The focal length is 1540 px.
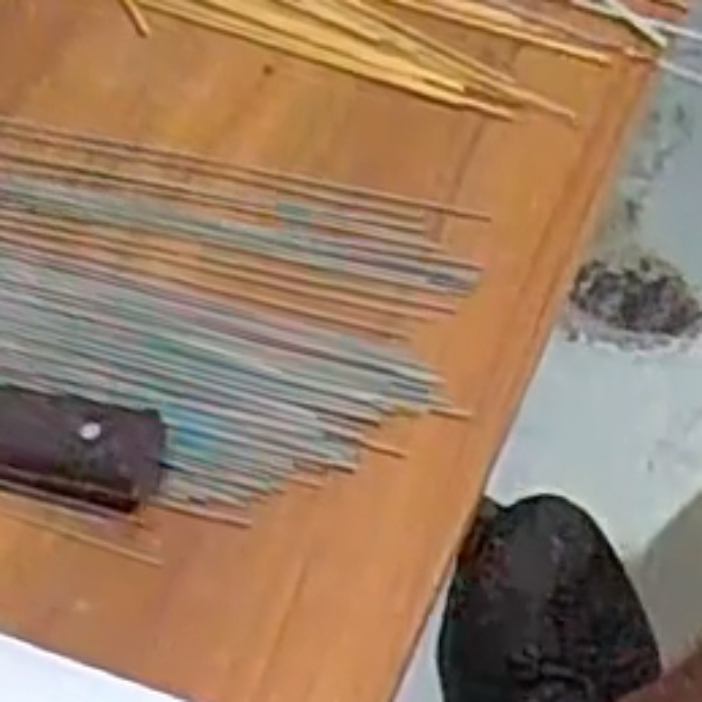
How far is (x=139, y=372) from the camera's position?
0.557m

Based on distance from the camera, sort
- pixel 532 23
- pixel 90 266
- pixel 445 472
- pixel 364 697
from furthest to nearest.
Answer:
pixel 532 23, pixel 90 266, pixel 445 472, pixel 364 697

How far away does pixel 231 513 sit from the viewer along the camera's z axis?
52.4cm

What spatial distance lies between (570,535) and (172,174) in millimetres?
306

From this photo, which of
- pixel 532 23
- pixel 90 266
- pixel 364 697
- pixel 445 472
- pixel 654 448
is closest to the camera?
pixel 364 697

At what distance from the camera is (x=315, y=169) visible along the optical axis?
0.608 metres

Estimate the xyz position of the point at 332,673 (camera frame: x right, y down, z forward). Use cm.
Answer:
(-0.6, 10.1, 48.6)

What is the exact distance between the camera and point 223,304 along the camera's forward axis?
1.879ft

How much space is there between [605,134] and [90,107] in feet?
0.690

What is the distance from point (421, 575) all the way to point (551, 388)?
37.9 centimetres

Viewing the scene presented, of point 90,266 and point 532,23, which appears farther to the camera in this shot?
point 532,23

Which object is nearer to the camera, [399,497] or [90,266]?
[399,497]

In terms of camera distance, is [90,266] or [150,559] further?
[90,266]

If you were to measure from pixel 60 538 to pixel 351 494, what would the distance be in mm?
96

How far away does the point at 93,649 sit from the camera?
487 millimetres

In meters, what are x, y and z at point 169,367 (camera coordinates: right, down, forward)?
(-0.064, 0.006, 0.557)

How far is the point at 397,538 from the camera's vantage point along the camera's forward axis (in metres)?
0.518

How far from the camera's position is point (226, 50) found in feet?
2.099

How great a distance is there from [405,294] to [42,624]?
0.575ft

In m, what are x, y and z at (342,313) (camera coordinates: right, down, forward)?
(-0.003, -0.014, 0.566)

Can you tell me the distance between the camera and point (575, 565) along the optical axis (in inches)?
30.71

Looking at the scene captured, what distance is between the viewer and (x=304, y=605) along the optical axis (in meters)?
0.500

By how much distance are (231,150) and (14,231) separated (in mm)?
90
